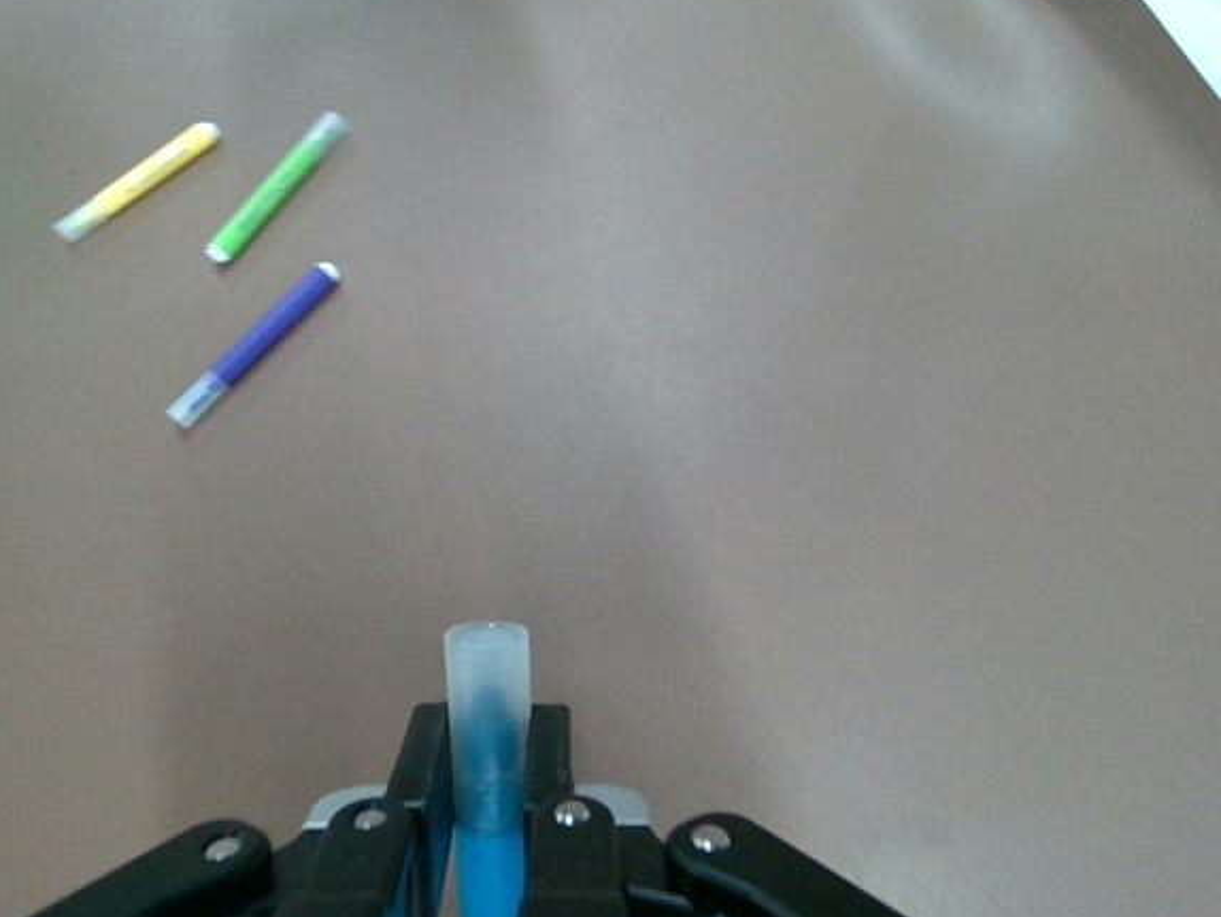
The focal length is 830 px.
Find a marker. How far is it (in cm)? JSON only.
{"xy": [300, 160], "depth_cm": 55.7}
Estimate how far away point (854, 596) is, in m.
0.365
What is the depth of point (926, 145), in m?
0.462
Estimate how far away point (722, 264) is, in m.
0.458
